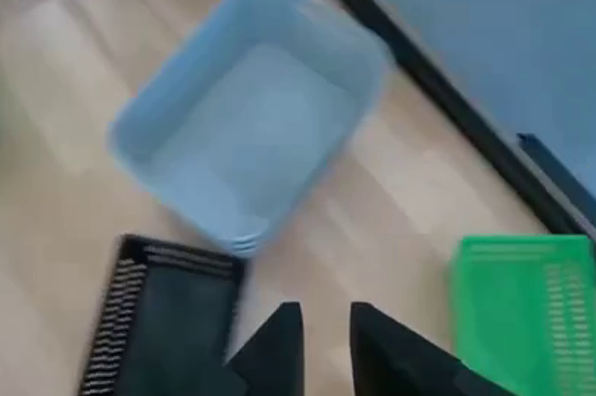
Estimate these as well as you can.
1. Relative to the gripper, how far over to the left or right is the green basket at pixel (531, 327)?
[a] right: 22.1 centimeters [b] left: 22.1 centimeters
[a]
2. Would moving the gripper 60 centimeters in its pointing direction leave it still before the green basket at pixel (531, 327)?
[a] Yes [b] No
[b]
